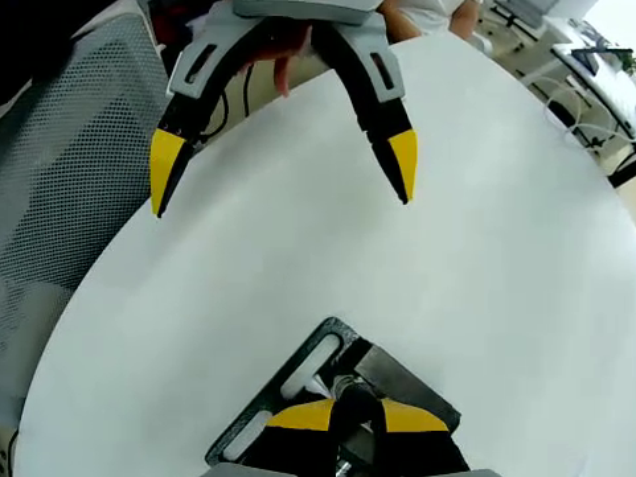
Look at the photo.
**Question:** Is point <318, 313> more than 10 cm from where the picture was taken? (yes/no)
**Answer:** yes

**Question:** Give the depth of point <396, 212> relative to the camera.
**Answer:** 22.6 cm

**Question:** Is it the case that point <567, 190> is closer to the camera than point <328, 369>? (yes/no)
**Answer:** no

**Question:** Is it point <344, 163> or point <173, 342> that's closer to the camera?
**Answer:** point <173, 342>

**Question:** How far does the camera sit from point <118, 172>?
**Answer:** 21.0 cm

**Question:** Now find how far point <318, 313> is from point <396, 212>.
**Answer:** 10.5 cm

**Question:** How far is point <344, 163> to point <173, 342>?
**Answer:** 20.0 cm

